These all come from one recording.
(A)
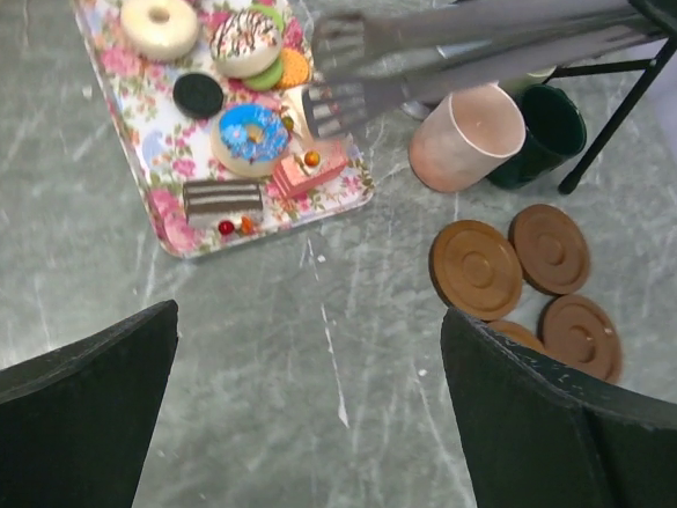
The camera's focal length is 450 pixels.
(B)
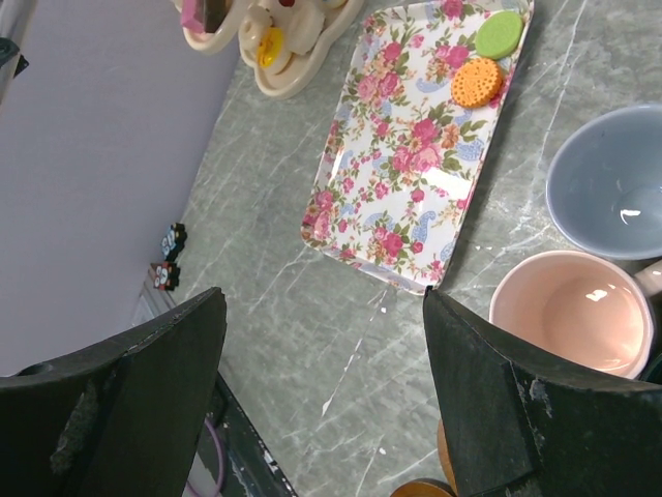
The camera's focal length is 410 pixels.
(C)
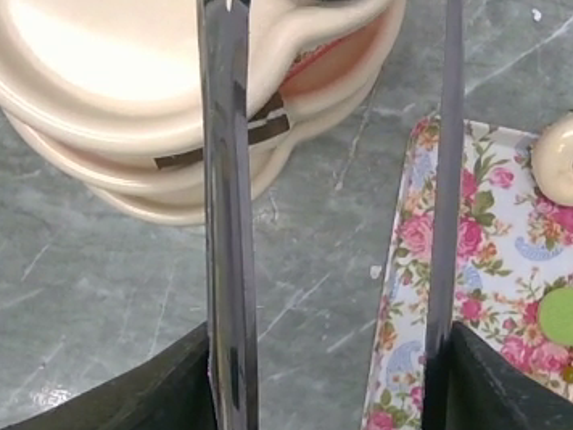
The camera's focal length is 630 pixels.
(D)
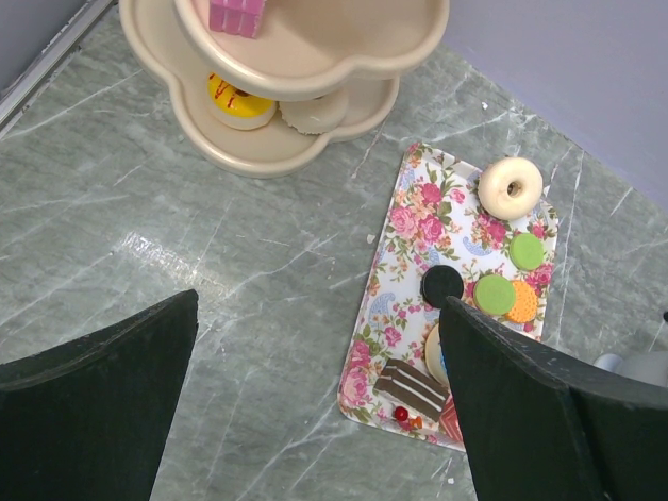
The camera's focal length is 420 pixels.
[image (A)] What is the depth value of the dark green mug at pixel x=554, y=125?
Looks like 51.2 cm.
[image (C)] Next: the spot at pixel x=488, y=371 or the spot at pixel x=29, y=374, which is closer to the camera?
The closer one is the spot at pixel x=488, y=371.
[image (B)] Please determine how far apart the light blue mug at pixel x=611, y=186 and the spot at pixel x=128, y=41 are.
71.4 cm or so.
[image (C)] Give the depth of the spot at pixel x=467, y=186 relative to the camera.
Looks like 46.8 cm.
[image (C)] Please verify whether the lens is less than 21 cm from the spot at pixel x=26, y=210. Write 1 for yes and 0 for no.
0
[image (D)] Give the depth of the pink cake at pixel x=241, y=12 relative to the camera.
Around 26.5 cm.
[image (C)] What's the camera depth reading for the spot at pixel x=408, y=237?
Maybe 46.5 cm.
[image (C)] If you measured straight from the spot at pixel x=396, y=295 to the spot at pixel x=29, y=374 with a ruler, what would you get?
26.4 cm
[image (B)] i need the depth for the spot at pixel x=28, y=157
Estimated at 64.3 cm.
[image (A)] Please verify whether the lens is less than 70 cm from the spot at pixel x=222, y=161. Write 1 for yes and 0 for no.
1
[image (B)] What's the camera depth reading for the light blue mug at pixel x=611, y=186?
About 26.7 cm.
